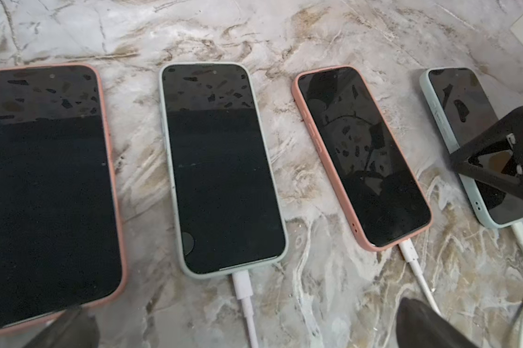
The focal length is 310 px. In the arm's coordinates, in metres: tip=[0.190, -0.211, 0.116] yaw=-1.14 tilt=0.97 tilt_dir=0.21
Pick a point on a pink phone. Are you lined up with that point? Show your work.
Pink phone: pixel (387, 210)
Spot straight below the gripper: (190, 313)
Gap right in the picture ≈ 0.146 m
Gap up in the picture ≈ 0.066 m
Picture right, in the arm's axes = (cos(yaw), sin(yaw)) = (cos(-1.14), sin(-1.14)) = (0.418, -0.909)
Picture up, in the arm's axes = (-sin(yaw), cos(yaw)) = (0.909, 0.418)
Move = gap right · picture right + gap up · picture up = 0.146 · (0.418, -0.909) + 0.066 · (0.909, 0.418) = (0.121, -0.105) m
Target = tip + move = (0.190, -0.211) + (0.121, -0.105) = (0.311, -0.316) m
Length of the move = √(0.121² + (-0.105)²) = 0.160 m
Lined up (within 0.02 m)? 0.160 ≥ 0.02, so no
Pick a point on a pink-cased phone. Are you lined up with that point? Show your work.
Pink-cased phone: pixel (365, 243)
Spot straight below the gripper: (190, 313)
Gap right in the picture ≈ 0.123 m
Gap up in the picture ≈ 0.043 m
Picture right, in the arm's axes = (cos(yaw), sin(yaw)) = (cos(-1.14), sin(-1.14)) = (0.418, -0.909)
Picture up, in the arm's axes = (-sin(yaw), cos(yaw)) = (0.909, 0.418)
Move = gap right · picture right + gap up · picture up = 0.123 · (0.418, -0.909) + 0.043 · (0.909, 0.418) = (0.091, -0.094) m
Target = tip + move = (0.190, -0.211) + (0.091, -0.094) = (0.281, -0.305) m
Length of the move = √(0.091² + (-0.094)²) = 0.131 m
Lined up (within 0.02 m)? 0.131 ≥ 0.02, so no
